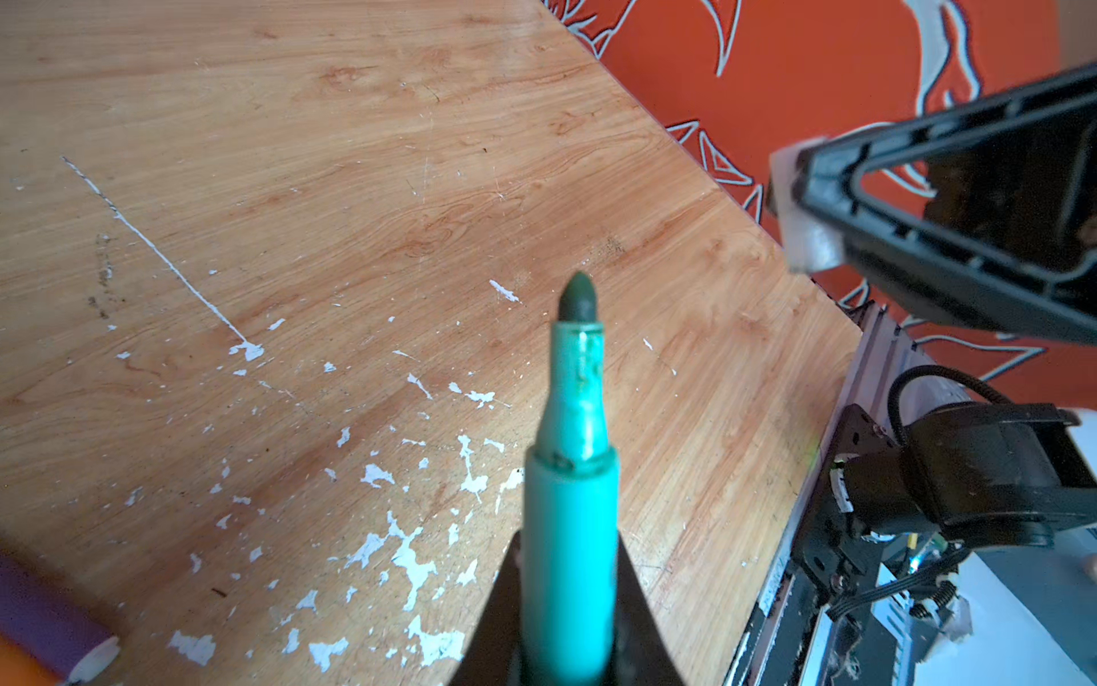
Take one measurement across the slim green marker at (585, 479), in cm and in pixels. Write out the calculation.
Real size ≈ 1.4 cm
Opposite edges: (525, 478), (618, 480)
Size in the image = √((618 − 525)² + (480 − 478)²) = 93 px
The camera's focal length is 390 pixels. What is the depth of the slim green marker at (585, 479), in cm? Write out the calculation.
Distance from the camera = focal length × real size ÷ size in the image = 390 × 1.4 ÷ 93 = 5.9 cm
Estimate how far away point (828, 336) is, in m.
0.466
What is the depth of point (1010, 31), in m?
0.373
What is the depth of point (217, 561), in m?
0.192
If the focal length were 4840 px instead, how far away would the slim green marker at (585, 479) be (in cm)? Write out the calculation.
Distance from the camera = focal length × real size ÷ size in the image = 4840 × 1.4 ÷ 93 = 72.9 cm
